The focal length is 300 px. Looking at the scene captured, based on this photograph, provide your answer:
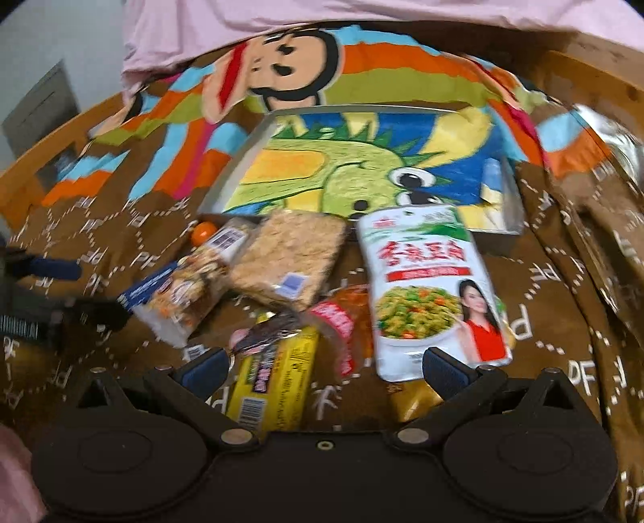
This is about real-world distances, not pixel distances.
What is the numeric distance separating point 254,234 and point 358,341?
0.132 m

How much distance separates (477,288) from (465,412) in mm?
165

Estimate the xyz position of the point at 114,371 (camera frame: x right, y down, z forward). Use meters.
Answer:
(-0.185, 0.082, 0.207)

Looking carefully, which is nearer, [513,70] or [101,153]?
[101,153]

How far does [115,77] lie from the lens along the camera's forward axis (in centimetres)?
83.0

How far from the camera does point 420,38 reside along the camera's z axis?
507 mm

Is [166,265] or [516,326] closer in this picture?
[516,326]

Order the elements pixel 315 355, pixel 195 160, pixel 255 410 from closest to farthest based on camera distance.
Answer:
pixel 255 410 → pixel 315 355 → pixel 195 160

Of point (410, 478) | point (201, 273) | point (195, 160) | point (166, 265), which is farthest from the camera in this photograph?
point (195, 160)

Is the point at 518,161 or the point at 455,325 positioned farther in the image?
the point at 518,161

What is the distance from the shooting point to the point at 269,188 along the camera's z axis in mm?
385

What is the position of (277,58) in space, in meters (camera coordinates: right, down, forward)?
(-0.099, -0.449, 0.490)

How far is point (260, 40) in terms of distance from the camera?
516 millimetres

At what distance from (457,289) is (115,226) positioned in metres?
0.424

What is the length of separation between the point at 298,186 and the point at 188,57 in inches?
25.04

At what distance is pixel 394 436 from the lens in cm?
5.6

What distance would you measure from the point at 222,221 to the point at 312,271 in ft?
0.542

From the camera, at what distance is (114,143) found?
0.483m

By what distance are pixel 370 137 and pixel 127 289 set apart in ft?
1.270

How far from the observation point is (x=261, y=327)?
221 millimetres

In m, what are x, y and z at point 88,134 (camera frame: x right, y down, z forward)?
(-0.611, -0.370, 0.525)

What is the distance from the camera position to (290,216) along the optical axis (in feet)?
0.893

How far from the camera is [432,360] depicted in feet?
0.377
